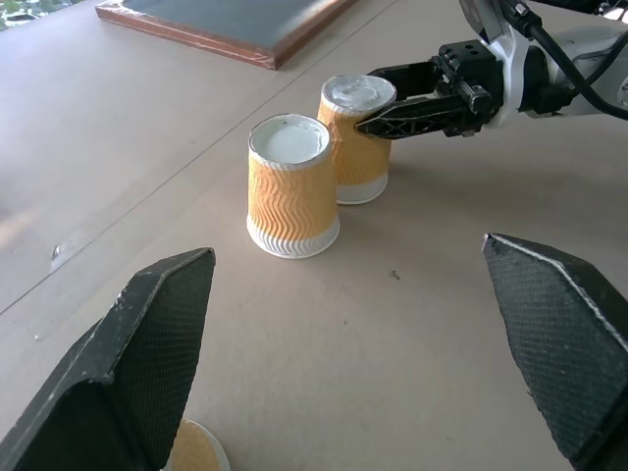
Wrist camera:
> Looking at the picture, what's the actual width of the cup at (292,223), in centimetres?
I'd estimate 6.1 centimetres.
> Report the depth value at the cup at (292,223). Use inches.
I'd estimate 10.9 inches.
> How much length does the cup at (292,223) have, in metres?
It's 0.104 metres long.
